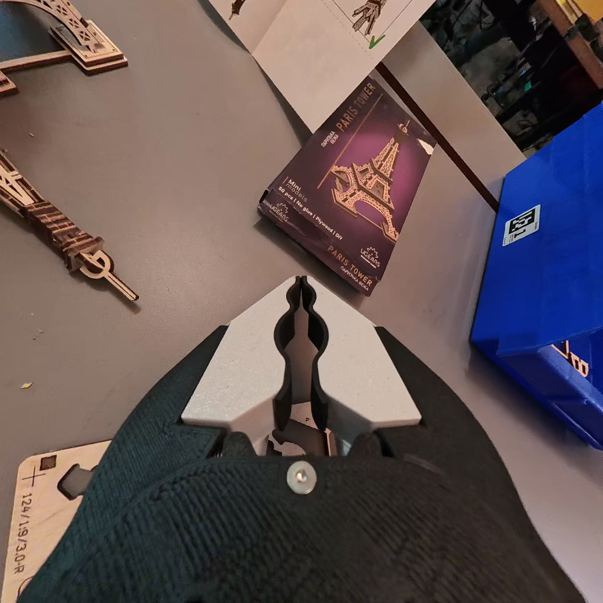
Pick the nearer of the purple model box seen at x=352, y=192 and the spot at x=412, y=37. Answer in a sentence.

Between the purple model box seen at x=352, y=192 and the spot at x=412, y=37, the one closer to the camera is the purple model box seen at x=352, y=192.

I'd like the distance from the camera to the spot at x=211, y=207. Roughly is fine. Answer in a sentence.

The distance from the camera to the spot at x=211, y=207 is 15 centimetres.

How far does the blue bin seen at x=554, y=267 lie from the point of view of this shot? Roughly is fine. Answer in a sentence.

The blue bin seen at x=554, y=267 lies at roughly 18 centimetres from the camera.

